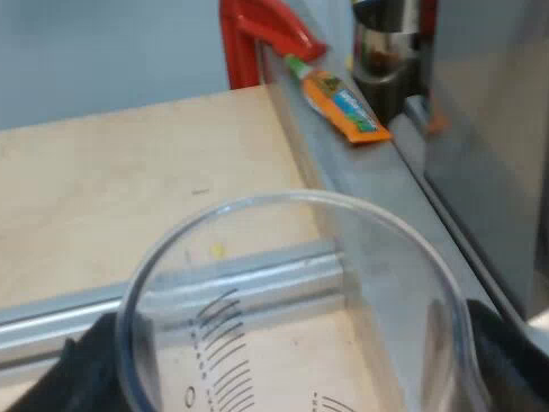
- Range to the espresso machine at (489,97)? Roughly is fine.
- Roughly 30 centimetres from the viewpoint.
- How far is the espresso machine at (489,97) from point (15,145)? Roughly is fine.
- Approximately 40 centimetres.
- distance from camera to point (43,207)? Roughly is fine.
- Looks like 48 centimetres.
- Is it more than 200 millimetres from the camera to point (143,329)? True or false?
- false
